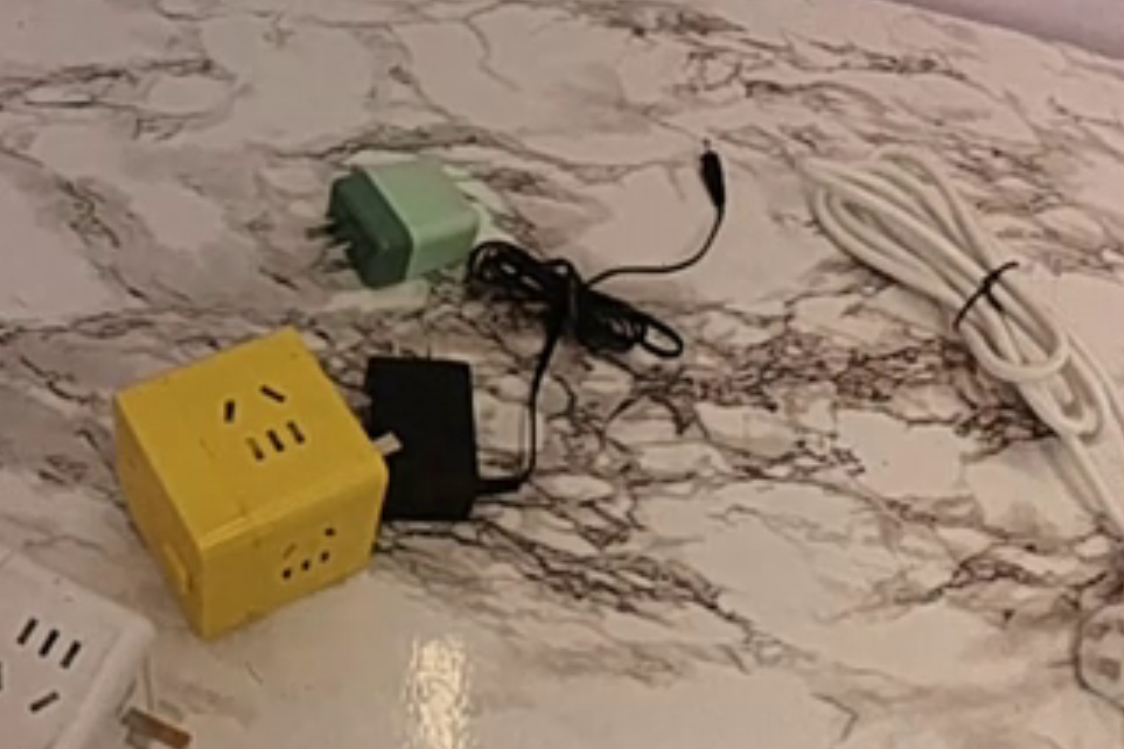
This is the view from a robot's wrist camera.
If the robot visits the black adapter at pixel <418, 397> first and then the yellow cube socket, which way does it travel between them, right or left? Left.
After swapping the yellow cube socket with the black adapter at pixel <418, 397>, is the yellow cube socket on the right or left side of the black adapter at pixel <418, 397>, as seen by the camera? Right.
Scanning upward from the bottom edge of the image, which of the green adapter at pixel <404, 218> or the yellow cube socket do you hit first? The yellow cube socket.
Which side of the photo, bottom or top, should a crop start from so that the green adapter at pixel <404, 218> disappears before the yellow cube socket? Top.
